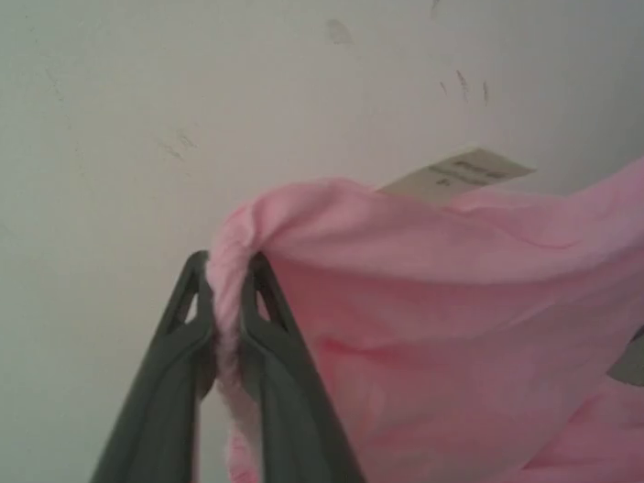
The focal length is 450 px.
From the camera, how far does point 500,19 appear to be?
9.46 inches

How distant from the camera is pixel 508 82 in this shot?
0.861ft

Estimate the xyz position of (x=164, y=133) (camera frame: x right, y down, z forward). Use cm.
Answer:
(-6.7, -4.6, 18.3)

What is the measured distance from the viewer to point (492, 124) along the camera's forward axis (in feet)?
0.888

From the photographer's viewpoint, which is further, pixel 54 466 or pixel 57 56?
pixel 54 466

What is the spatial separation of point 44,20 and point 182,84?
57mm

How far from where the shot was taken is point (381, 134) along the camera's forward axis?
0.237 m

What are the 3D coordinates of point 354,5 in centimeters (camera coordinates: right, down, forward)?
(1.5, -10.6, 19.8)

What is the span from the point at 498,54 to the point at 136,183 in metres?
0.201

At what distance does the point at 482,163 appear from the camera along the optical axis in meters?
0.280

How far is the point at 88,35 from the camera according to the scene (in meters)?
0.151

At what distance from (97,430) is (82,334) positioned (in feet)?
0.220

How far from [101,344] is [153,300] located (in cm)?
3.5

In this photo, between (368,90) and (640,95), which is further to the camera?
(640,95)

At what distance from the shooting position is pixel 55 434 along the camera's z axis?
0.751ft

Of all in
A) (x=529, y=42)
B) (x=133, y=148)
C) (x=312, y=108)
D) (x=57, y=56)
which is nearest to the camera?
(x=57, y=56)

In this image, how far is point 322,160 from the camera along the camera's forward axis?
22.7 cm

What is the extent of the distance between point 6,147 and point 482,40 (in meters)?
0.233

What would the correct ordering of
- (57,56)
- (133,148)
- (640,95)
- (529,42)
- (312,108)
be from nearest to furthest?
(57,56) → (133,148) → (312,108) → (529,42) → (640,95)

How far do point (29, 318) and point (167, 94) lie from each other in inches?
4.77

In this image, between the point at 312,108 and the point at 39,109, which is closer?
the point at 39,109

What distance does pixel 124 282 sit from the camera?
0.675ft

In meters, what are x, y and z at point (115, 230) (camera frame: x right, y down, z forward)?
(-0.092, -0.004, 0.192)
